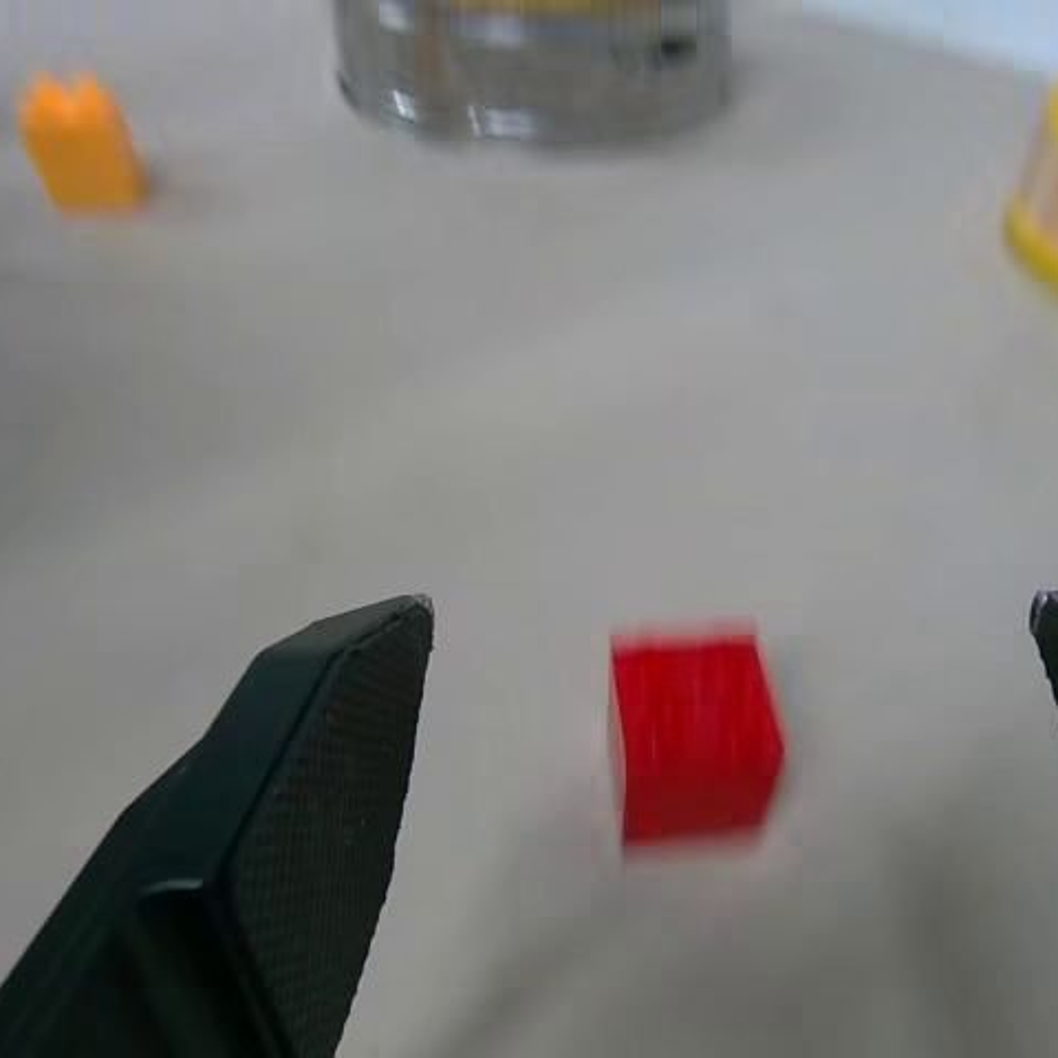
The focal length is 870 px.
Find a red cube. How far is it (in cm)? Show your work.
Position in the image: (697, 732)
Opposite edges: (685, 634), (708, 838)
Apparent size = √((708 - 685)² + (838 - 634)²) = 205 px
True size ≈ 4.0 cm
Depth = focal length × true size / apparent size = 870 × 4.0 / 205 = 17.0 cm
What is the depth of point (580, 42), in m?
0.41
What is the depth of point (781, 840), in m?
0.17
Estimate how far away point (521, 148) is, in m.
0.43
